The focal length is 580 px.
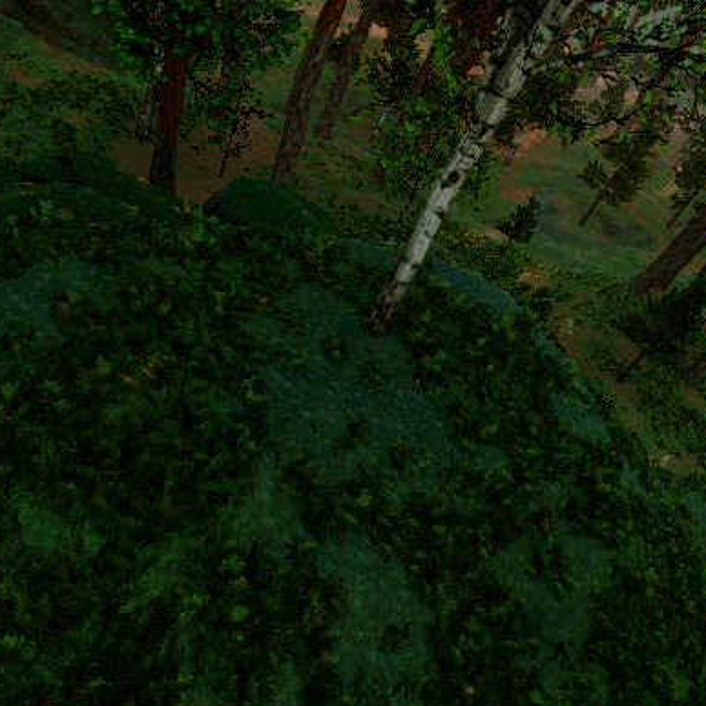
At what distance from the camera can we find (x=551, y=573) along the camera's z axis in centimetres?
1022

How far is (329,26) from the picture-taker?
23.2m

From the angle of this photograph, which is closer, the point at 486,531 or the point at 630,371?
the point at 486,531

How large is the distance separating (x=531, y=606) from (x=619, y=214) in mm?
43601

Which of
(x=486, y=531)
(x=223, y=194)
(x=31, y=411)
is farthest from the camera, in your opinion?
(x=223, y=194)

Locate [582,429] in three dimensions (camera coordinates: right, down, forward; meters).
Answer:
(4.97, 1.62, 12.73)

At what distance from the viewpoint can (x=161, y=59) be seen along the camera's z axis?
1107 centimetres

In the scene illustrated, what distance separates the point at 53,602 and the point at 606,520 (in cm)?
950

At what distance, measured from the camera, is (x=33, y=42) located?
107 feet

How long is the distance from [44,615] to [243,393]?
3822 millimetres

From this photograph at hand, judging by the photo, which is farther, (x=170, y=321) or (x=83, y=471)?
(x=170, y=321)

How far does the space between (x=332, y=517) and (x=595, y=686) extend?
5.99 metres

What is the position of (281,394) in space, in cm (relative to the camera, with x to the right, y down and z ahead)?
(-112, 64, 926)

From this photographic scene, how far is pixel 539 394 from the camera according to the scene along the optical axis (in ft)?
40.3

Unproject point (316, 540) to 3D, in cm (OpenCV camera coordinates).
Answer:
(-50, 253, 810)

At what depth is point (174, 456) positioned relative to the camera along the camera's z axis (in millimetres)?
7733

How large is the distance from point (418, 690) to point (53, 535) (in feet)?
17.6

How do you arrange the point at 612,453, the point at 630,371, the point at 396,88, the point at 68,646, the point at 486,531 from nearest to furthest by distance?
the point at 68,646 → the point at 486,531 → the point at 612,453 → the point at 630,371 → the point at 396,88

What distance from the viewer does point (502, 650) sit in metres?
9.59

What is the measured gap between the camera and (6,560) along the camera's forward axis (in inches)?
248

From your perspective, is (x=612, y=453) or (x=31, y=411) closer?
(x=31, y=411)

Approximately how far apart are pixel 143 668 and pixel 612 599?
8.50 m

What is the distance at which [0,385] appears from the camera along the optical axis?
7122 mm
